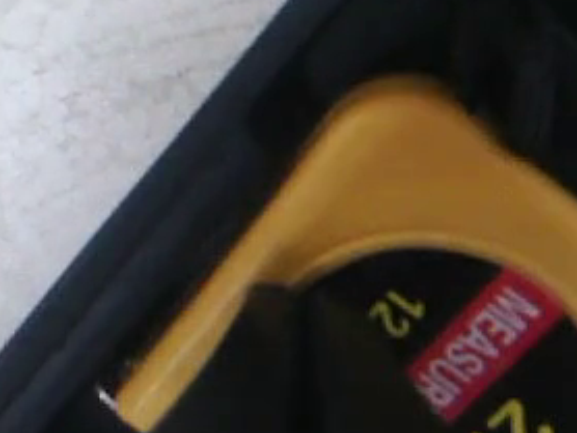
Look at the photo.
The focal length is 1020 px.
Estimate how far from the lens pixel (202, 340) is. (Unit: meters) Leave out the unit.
0.124
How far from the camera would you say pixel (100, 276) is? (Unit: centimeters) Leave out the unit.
13.0
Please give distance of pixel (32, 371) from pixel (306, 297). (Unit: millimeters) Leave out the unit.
43
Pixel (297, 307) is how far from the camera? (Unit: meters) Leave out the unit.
0.111
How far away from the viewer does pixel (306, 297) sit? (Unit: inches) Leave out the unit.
4.5
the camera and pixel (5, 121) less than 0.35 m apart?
yes
